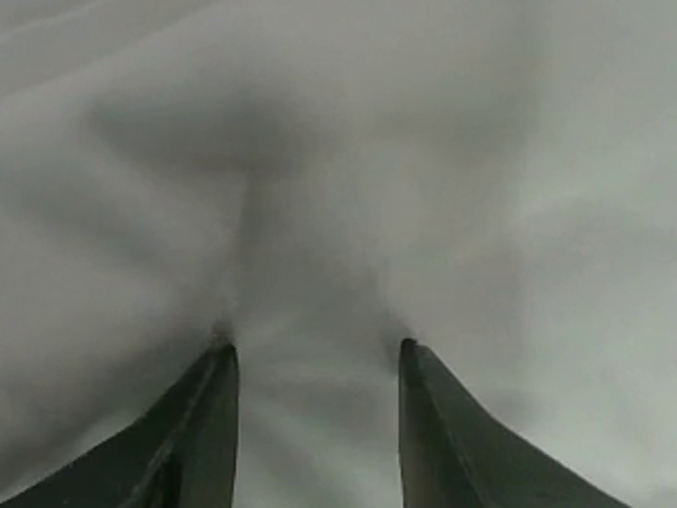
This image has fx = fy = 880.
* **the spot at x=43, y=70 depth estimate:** 13 cm
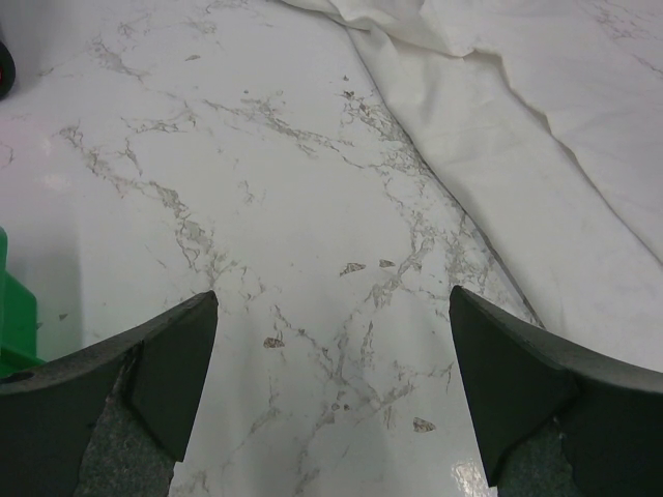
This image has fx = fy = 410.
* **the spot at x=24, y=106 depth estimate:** 29 cm
